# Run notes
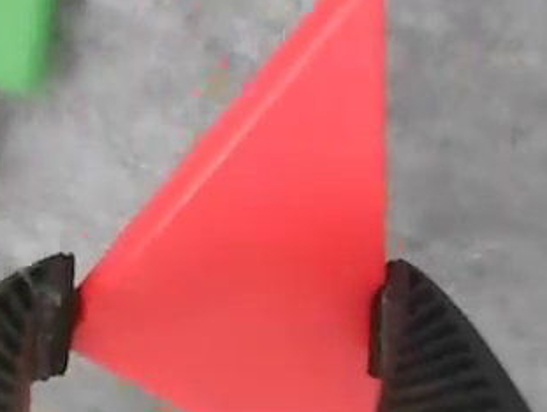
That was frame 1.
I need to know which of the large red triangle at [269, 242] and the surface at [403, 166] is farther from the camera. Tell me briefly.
The surface at [403, 166].
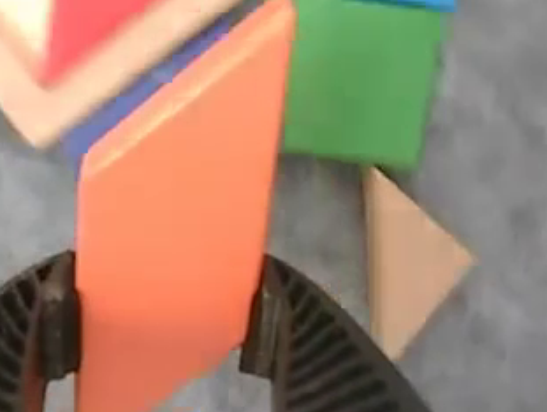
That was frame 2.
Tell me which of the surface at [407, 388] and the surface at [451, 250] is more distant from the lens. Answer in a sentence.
The surface at [451, 250] is further.
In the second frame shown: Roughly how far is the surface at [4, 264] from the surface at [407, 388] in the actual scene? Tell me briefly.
~10.8 cm
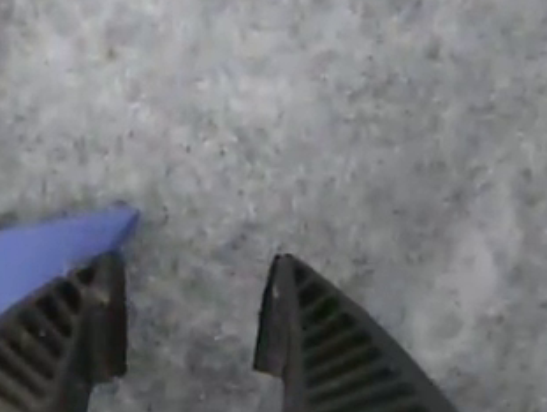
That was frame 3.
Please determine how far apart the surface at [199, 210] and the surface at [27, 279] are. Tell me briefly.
About 3.0 cm, straight-line.
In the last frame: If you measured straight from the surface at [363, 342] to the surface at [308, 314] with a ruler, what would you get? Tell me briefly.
Looks like 0.9 cm.
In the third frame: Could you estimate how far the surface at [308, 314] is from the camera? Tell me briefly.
11.3 cm, roughly.
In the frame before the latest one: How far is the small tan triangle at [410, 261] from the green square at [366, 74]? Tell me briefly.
Estimated: 4.6 cm.
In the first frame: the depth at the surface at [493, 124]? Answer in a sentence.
I'd say 17.7 cm.
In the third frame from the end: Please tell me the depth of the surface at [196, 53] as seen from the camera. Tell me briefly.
Somewhere near 15.9 cm.
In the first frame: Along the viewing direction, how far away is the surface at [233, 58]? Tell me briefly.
Looks like 16.1 cm.
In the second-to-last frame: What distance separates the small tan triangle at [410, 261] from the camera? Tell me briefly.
Roughly 19.6 cm from the viewpoint.
